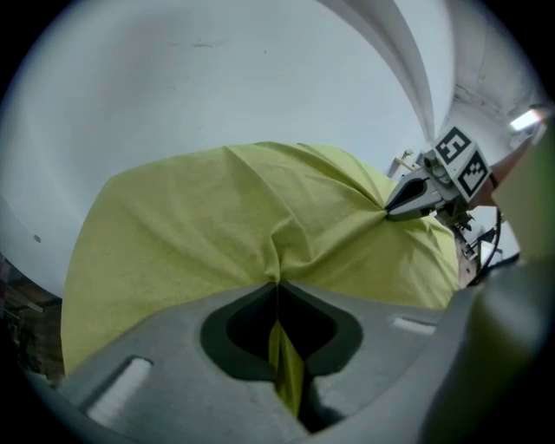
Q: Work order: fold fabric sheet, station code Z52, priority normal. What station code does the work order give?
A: Station code Z52
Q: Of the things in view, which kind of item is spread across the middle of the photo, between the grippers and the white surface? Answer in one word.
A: Cloth
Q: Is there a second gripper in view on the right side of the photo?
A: Yes, a second gripper is in view on the right.
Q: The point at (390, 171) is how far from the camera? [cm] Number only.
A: 133.0
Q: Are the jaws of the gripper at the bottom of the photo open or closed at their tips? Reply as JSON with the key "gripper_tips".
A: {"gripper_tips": "closed"}
